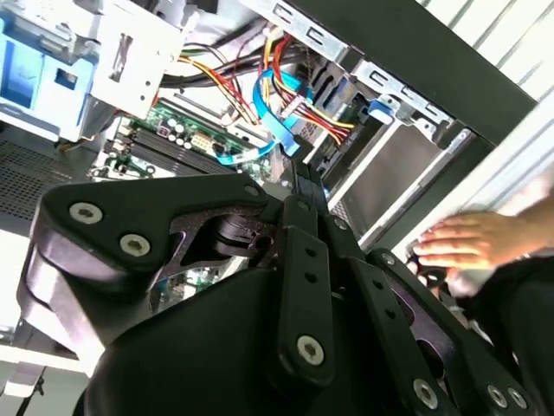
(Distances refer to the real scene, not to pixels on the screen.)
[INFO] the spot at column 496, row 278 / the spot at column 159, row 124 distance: 887 mm
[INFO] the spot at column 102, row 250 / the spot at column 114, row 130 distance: 359 mm
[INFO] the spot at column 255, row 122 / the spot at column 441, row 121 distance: 162 mm
